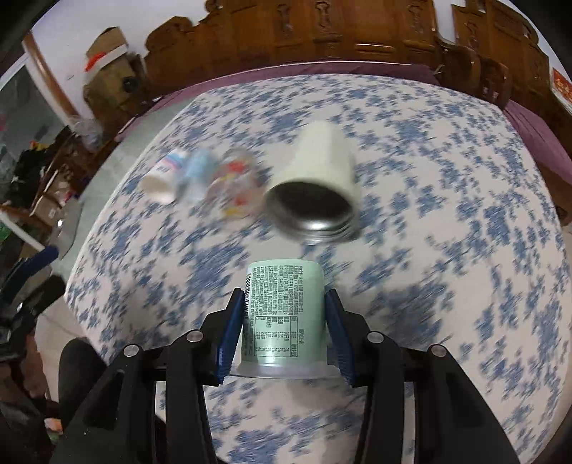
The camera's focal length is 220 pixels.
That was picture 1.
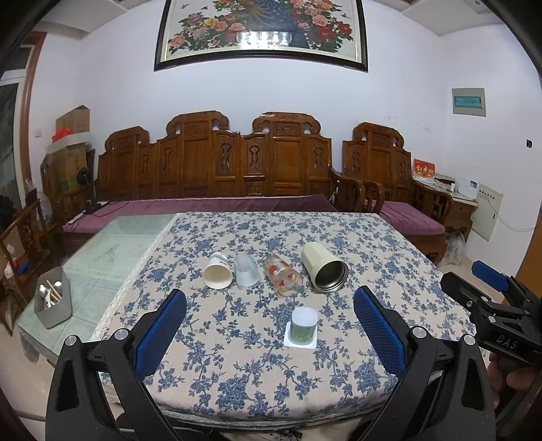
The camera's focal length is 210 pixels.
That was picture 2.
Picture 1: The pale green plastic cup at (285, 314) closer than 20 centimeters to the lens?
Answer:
yes
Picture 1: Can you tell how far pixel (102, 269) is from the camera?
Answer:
31.1 centimeters, roughly.
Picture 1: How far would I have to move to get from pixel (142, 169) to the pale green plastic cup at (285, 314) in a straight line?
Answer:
About 54.3 centimeters.
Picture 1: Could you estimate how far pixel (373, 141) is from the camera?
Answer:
29.6 centimeters or so.
